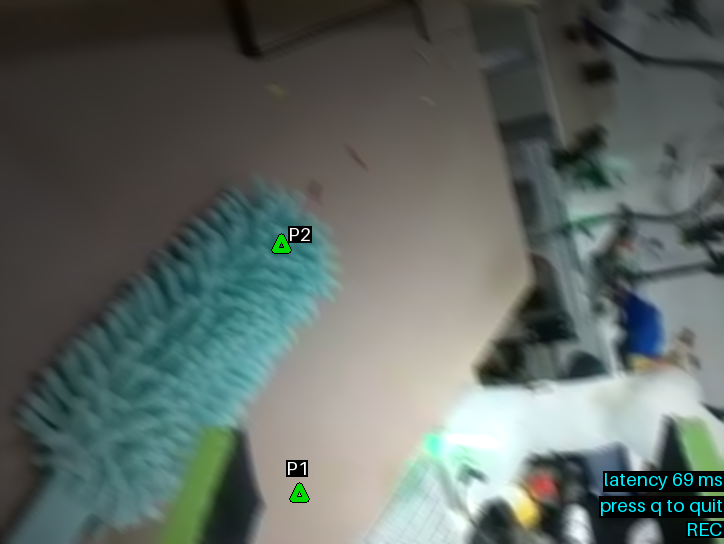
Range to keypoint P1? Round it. 23 inches or so.
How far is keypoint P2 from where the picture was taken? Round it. 21 inches.
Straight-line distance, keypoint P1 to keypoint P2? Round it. Estimated: 8 inches.
